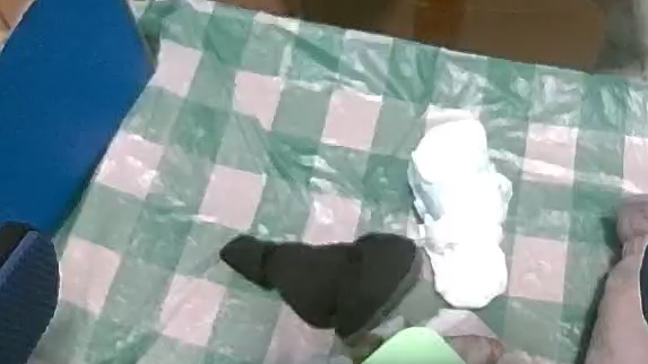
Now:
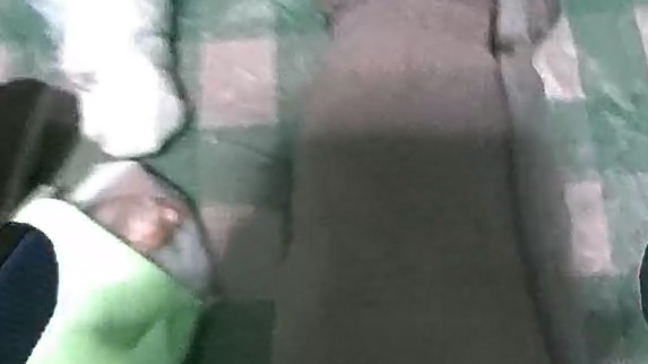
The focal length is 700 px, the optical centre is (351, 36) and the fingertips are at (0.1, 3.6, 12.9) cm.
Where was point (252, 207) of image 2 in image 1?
[539, 357]
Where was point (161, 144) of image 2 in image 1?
[488, 302]
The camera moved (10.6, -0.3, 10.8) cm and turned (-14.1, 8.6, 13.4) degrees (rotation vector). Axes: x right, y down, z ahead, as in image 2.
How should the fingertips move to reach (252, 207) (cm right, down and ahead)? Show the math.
In image 1: (539, 357)
Lens distortion: too large to triangulate
Depth ≈ 24.9 cm
Right of the camera ≈ -3.6 cm
Down from the camera ≈ 6.3 cm
Offset = (right, down, depth) - fingertips = (-3.6, 6.3, 24.9) - (0.1, 3.6, 12.9) = (-3.7, 2.7, 12.0) cm
Between the fingers? no
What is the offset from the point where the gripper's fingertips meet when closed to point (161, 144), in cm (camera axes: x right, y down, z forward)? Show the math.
In image 1: (488, 302)
Lens distortion: too large to triangulate
Depth ≈ 24.7 cm
Right of the camera ≈ -6.9 cm
Down from the camera ≈ 3.9 cm
Offset = (right, down, depth) - fingertips = (-6.9, 3.9, 24.7) - (0.1, 3.6, 12.9) = (-7.0, 0.3, 11.8) cm
Between the fingers? no
